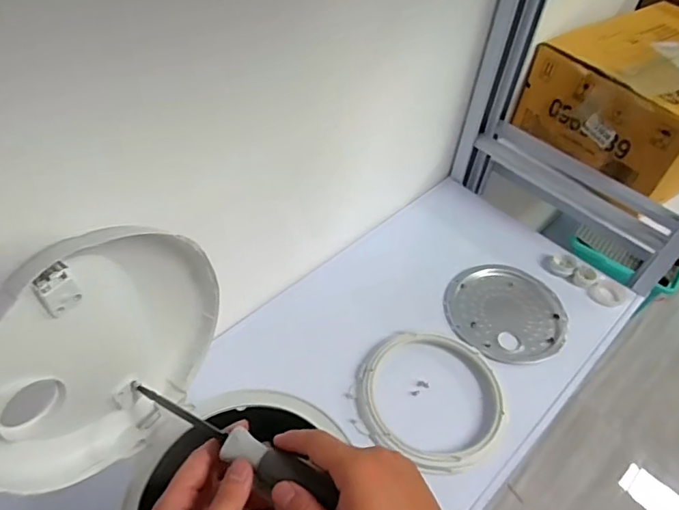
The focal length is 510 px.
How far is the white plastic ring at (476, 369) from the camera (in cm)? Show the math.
Edge pixels: (355, 404), (505, 404)
True size ≈ 20.2 cm
Apparent size = 505 - 355 = 150 px
Depth = focal length · true size / apparent size = 510 · 20.2 / 150 = 68.7 cm
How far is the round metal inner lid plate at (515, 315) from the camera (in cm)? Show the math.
Edge pixels: (444, 314), (566, 314)
True size ≈ 19.1 cm
Apparent size = 566 - 444 = 122 px
Depth = focal length · true size / apparent size = 510 · 19.1 / 122 = 79.8 cm
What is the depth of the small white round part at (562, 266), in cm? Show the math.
Edge pixels: (544, 264), (577, 264)
True size ≈ 5.7 cm
Apparent size = 577 - 544 = 33 px
Depth = focal length · true size / apparent size = 510 · 5.7 / 33 = 88.1 cm
